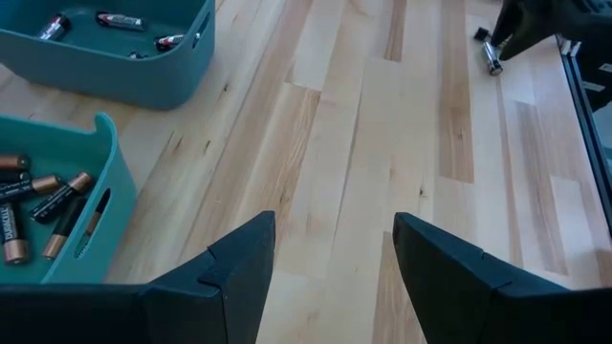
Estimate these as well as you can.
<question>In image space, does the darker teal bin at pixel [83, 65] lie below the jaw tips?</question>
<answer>No.</answer>
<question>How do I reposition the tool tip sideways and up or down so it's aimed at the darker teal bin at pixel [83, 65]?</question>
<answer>Left by 19.9 cm / up by 5.5 cm.</answer>
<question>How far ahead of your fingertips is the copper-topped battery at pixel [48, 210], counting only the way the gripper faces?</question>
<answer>11.9 cm.</answer>
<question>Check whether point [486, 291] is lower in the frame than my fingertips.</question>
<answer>Yes.</answer>
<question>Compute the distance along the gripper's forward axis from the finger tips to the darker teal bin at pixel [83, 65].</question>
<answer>17.6 cm.</answer>
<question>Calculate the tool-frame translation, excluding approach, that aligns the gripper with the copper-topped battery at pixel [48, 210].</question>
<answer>Left by 21.4 cm / down by 5.2 cm.</answer>
